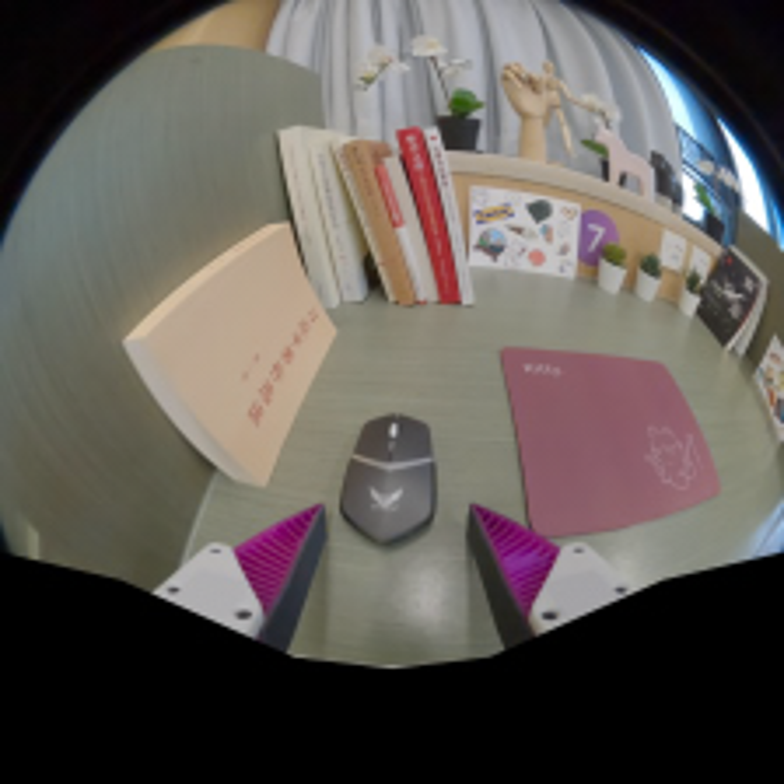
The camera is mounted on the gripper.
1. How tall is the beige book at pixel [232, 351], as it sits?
I'd say 148 mm.
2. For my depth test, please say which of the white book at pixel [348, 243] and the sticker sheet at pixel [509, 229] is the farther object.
I'd go with the sticker sheet.
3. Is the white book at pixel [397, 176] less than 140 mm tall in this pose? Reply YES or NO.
NO.
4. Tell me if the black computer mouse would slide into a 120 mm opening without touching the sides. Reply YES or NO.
YES.
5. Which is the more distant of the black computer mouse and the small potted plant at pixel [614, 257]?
I think the small potted plant.
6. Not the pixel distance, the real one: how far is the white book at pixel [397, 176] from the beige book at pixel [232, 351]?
Best guess: 270 mm.
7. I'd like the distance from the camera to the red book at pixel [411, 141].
It's about 259 mm away.
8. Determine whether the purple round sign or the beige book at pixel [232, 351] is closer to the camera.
The closer one is the beige book.
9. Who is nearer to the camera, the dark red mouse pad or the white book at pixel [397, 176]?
The nearer one is the dark red mouse pad.
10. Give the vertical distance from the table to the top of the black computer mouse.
It reaches 29 mm.
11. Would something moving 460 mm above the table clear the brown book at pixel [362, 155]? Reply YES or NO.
YES.
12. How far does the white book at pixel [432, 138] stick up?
It's 235 mm tall.
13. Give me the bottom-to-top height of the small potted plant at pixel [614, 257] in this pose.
It stands 83 mm high.
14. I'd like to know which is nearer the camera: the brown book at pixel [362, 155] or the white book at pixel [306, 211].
Should be the brown book.
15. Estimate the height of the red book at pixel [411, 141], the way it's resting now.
It stands 233 mm high.
